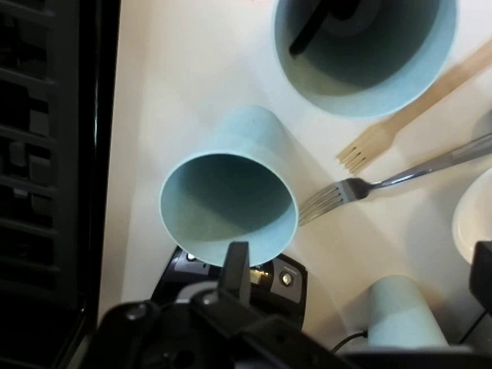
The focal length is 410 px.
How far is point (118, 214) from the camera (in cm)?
43.6
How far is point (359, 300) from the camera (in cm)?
48.3
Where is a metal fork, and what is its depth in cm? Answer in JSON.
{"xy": [349, 190], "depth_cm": 39.6}
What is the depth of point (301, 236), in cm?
43.7
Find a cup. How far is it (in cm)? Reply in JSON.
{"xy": [372, 60], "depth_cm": 27.9}
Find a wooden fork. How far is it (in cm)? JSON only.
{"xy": [372, 143], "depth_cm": 37.1}
